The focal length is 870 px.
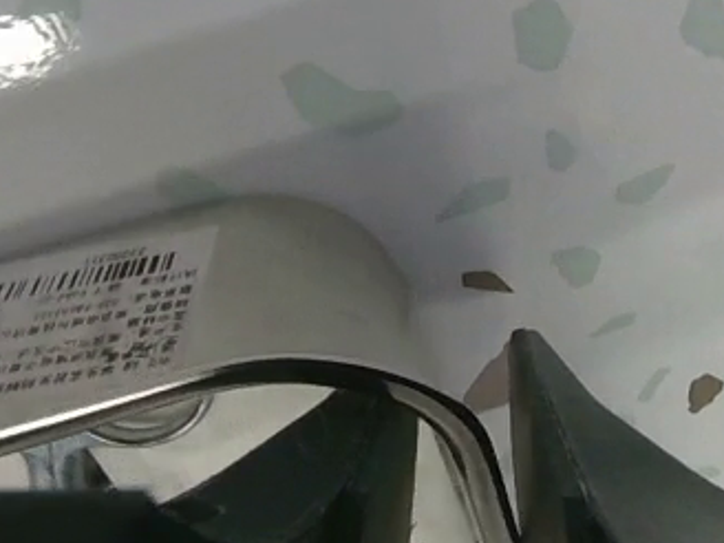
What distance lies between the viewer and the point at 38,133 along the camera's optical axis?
0.425ft

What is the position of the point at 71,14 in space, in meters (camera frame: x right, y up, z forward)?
(-0.038, 0.034, 0.119)

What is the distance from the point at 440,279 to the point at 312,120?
0.040m

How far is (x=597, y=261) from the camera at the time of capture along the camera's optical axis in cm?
15.8

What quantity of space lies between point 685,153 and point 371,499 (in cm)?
8.9

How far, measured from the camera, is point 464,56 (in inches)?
5.05

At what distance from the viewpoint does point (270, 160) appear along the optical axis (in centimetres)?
13.7

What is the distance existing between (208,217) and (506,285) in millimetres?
56

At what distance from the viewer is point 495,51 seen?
0.422ft

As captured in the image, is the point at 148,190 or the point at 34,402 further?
the point at 148,190

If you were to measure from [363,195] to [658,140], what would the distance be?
0.051 meters

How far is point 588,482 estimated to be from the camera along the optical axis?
0.081 metres

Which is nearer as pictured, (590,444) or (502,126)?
(590,444)

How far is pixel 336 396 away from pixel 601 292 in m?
0.072

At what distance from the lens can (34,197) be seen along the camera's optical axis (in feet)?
0.448

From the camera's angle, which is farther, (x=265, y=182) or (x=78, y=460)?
(x=78, y=460)

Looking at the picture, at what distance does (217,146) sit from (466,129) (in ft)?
0.126

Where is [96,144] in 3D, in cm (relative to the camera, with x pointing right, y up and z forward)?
(-3.8, 1.9, 13.2)

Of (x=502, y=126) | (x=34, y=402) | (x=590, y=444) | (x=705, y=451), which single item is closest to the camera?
(x=590, y=444)

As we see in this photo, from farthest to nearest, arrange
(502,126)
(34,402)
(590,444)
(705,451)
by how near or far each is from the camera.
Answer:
(705,451) > (502,126) > (34,402) > (590,444)

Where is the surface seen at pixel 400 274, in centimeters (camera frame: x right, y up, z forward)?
(0.7, -0.1, 15.2)

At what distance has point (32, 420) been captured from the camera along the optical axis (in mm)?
111

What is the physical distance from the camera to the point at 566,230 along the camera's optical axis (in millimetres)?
152
